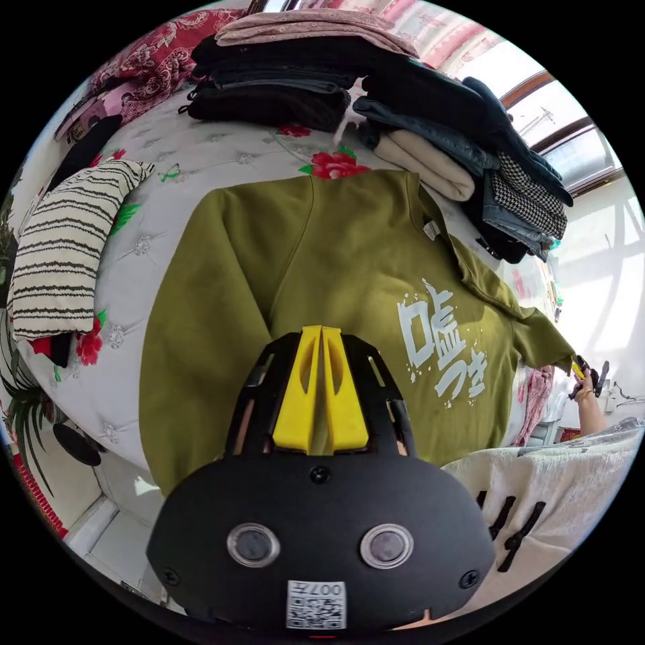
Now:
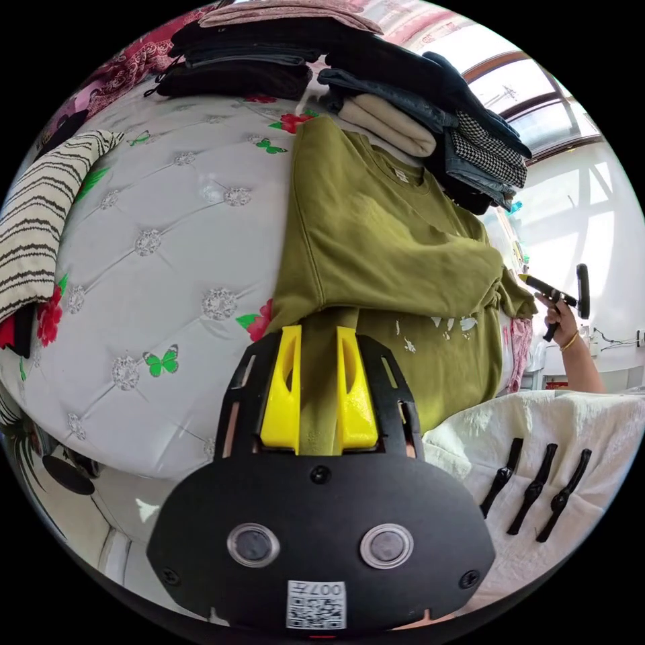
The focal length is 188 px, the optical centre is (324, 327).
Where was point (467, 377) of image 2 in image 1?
[462, 442]
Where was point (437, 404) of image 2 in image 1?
hidden
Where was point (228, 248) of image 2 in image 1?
hidden
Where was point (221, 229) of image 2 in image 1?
hidden
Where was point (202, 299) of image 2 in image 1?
hidden
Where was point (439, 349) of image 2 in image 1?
[435, 418]
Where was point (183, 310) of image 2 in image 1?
hidden
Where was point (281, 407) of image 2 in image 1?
moved
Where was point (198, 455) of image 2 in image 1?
hidden
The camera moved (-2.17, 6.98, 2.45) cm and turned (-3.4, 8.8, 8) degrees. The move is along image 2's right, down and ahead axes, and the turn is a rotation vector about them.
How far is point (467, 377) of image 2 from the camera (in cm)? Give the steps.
In image 1: (462, 442)
Lens distortion: too large to triangulate
Depth ≈ 27.5 cm
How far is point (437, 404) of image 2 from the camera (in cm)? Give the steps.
In image 1: hidden, so can't triangulate
Depth ≈ 23.1 cm
